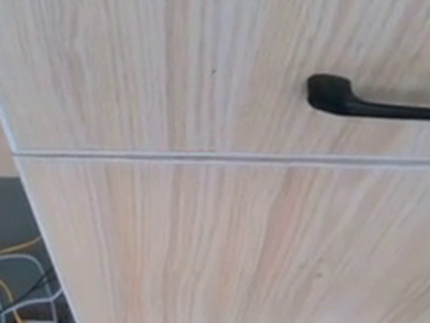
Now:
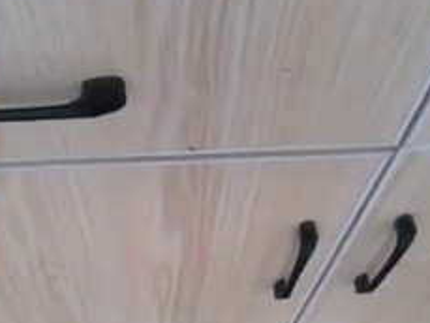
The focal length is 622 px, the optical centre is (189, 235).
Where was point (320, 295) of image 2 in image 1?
out of view
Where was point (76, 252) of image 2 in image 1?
[360, 252]
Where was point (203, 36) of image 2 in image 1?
out of view
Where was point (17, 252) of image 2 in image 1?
[306, 248]
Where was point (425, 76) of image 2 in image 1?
out of view
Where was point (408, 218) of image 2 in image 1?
out of view
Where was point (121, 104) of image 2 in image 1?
out of view
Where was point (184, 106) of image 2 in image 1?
out of view
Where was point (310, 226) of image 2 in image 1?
out of view
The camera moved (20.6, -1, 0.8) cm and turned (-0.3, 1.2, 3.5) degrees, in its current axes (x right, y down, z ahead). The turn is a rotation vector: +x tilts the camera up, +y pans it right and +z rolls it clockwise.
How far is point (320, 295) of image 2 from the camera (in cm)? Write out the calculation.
Match in image 1: out of view, so can't triangulate
Depth ~ 58.2 cm
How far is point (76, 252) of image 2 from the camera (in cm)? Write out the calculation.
Match in image 1: (360, 252)
Lens distortion: small
With the camera's turn undone = (360, 252) rotated by (0.3, -1.2, -3.5) degrees = (347, 239)
Parallax in x = 347 - 76 = 271 px
Pixels from centre = 347 - 189 = 158 px
Depth = (focal length * move right - pixels from centre * move ahead) / parallax = (622 * 20.6 - 158 * 0.8) / 271 = (12813.2 - 126.4) / 271 = 12686.8 / 271 = 46.8 cm
